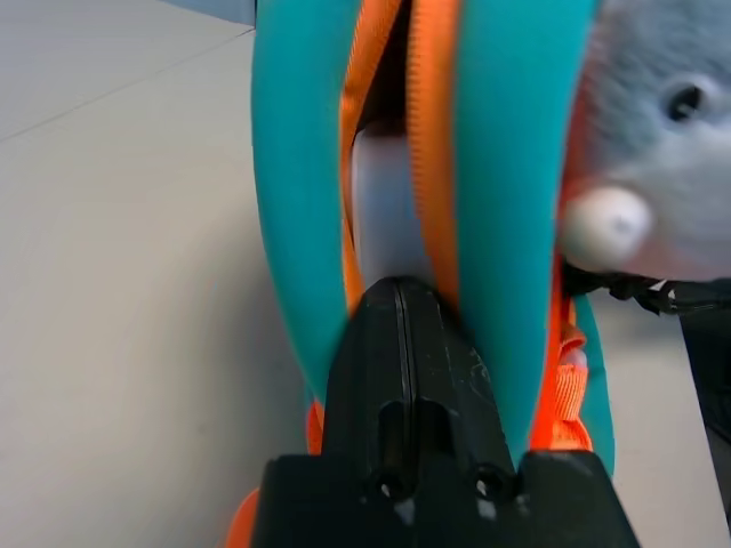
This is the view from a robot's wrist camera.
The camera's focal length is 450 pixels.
> Tell me: pixel <513, 152> or the white pencil case at <384, 194>, which is nearer the camera?
pixel <513, 152>
> Camera-to-pixel <509, 299> range (centimetres)? Number only.
9.2
> Which is nearest the camera out of pixel <459, 86> and pixel <351, 517>?
pixel <351, 517>
> What depth does the camera see pixel <483, 338> at (centimetres)? Number only.
9.5
> Compute the depth of pixel <328, 324> in camera coordinates. (Unit: centimetres) Number only.
10.0
> What is the distance between the camera and pixel <339, 282> (centimetres)? Number only.
9.9
> Measure how far pixel <351, 517> and pixel <509, 299> are from each other. (Unit: centimetres) Number only.
5.3
> How much distance lies between the white pencil case at <384, 194> and pixel <328, 324>, point to point (centimetres)? Number only.
3.3
